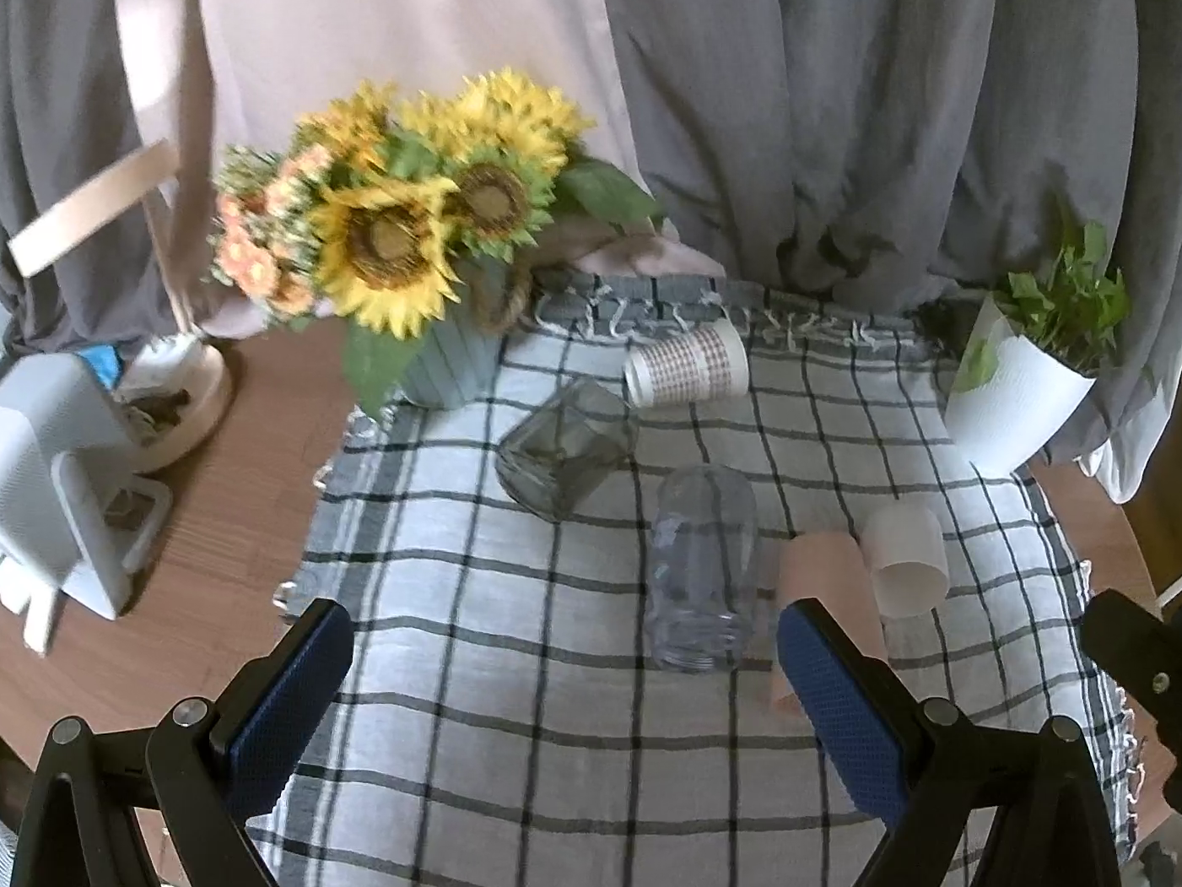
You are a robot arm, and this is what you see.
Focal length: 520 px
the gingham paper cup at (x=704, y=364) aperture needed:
56 millimetres.
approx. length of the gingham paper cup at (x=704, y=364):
104 millimetres.
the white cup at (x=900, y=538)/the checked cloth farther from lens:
The white cup.
